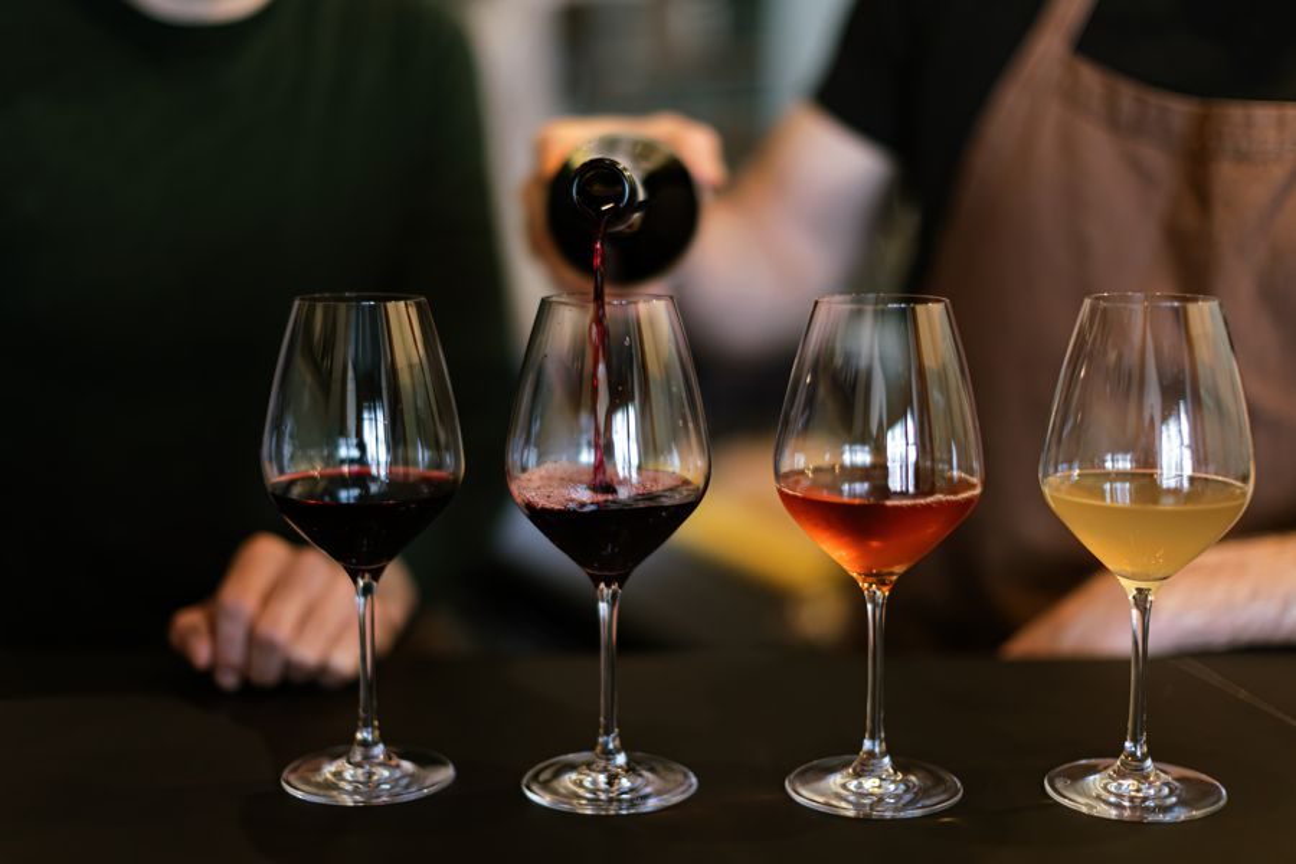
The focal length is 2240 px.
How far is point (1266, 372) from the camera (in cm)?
135.9
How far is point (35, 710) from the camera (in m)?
1.03
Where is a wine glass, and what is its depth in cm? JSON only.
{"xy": [1144, 501], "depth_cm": 93.6}
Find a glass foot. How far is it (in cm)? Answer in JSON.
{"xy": [1135, 792], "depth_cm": 92.4}
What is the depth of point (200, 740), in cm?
99.3
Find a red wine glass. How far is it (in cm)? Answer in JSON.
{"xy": [879, 497], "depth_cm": 94.0}
